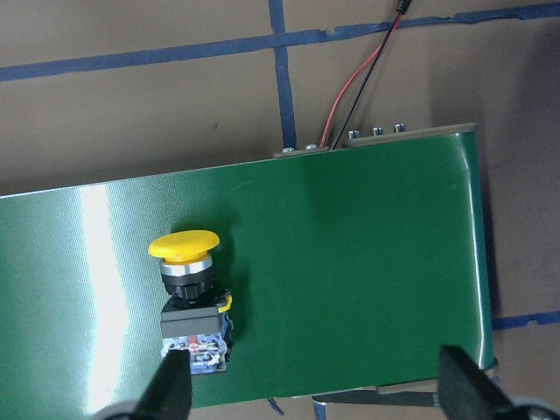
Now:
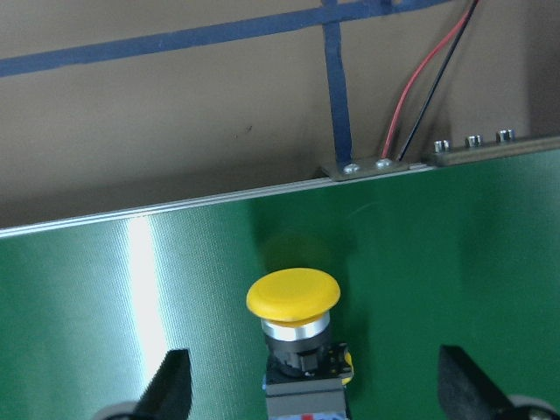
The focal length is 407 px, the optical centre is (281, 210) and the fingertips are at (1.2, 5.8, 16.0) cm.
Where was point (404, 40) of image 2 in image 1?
[336, 61]
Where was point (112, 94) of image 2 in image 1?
[105, 97]
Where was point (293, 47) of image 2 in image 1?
[251, 64]
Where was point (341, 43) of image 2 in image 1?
[288, 62]
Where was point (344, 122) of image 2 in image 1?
[290, 123]
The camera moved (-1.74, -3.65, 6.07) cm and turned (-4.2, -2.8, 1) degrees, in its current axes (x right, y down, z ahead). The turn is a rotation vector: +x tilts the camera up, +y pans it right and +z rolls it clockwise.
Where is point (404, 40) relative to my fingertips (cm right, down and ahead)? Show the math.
Match in image 1: (336, 61)
Lens distortion: small
Without the rotation = (336, 61) rotated by (4.2, 2.8, -1) degrees = (355, 24)
Parallax in x = 355 - 404 = -49 px
Pixels from centre = 355 - 281 = 74 px
Depth = (focal length · move right - pixels from centre · move ahead) / parallax = (407 · (-1.74) - 74 · 6.07) / (-49) = (-708.18 - 449.18) / (-49) = -1157.36 / (-49) = 23.6 cm
Right of the camera = (x - centre x) · depth / focal length = (404 - 281) · 23.6 / 407 = 7.1 cm
Down from the camera = (y - centre y) · depth / focal length = (40 - 210) · 23.6 / 407 = -9.9 cm
Offset = (right, down, depth) - fingertips = (7.1, -9.9, 23.6) - (1.2, 5.8, 16.0) = (5.9, -15.7, 7.6) cm
Would closing now pinch that exact spot? no
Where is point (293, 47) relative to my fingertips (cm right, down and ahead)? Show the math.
Match in image 1: (251, 64)
Lens distortion: small
Without the rotation = (251, 64) rotated by (4.2, 2.8, -1) degrees = (267, 30)
Parallax in x = 267 - 293 = -26 px
Pixels from centre = 267 - 281 = -14 px
Depth = (focal length · move right - pixels from centre · move ahead) / parallax = (407 · (-1.74) - (-14) · 6.07) / (-26) = (-708.18 - (-84.98)) / (-26) = -623.2 / (-26) = 24.0 cm
Right of the camera = (x - centre x) · depth / focal length = (293 - 281) · 24.0 / 407 = 0.7 cm
Down from the camera = (y - centre y) · depth / focal length = (47 - 210) · 24.0 / 407 = -9.6 cm
Offset = (right, down, depth) - fingertips = (0.7, -9.6, 24.0) - (1.2, 5.8, 16.0) = (-0.5, -15.4, 8.0) cm
Would closing now pinch that exact spot? no
